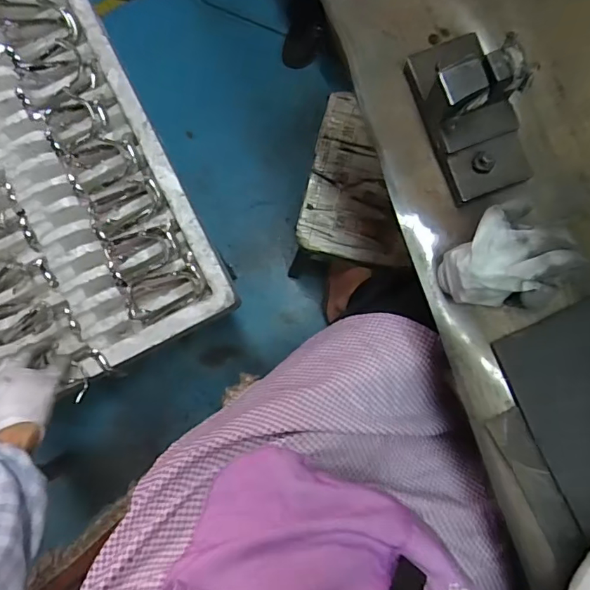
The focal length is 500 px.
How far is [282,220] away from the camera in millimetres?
1241

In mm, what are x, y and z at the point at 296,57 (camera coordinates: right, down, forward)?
(4, -598, 1262)

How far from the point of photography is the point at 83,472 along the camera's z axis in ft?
3.831

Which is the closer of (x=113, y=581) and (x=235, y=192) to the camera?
(x=113, y=581)

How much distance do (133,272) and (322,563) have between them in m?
0.467

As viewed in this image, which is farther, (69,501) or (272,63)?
(272,63)

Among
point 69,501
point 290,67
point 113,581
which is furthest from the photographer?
point 290,67

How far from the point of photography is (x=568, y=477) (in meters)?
0.404

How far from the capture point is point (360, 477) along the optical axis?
490 mm

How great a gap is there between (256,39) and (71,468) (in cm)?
115.1

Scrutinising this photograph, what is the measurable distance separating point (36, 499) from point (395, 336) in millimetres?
386

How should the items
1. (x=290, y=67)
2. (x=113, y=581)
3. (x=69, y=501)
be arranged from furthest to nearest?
(x=290, y=67)
(x=69, y=501)
(x=113, y=581)

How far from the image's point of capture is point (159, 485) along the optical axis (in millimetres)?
444

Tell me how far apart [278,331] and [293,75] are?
65.4 cm

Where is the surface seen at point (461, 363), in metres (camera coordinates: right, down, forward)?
(0.142, 0.058, 0.425)

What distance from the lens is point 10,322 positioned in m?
0.689

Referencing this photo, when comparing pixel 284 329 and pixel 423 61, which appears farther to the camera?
pixel 284 329

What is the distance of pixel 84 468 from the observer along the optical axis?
3.834 ft

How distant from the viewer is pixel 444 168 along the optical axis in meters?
0.419

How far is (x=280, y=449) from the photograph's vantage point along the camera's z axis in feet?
1.456

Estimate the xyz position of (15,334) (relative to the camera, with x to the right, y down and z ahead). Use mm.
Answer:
(-389, 55, 696)

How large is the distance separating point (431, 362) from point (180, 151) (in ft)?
3.139

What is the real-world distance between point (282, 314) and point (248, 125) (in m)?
0.495
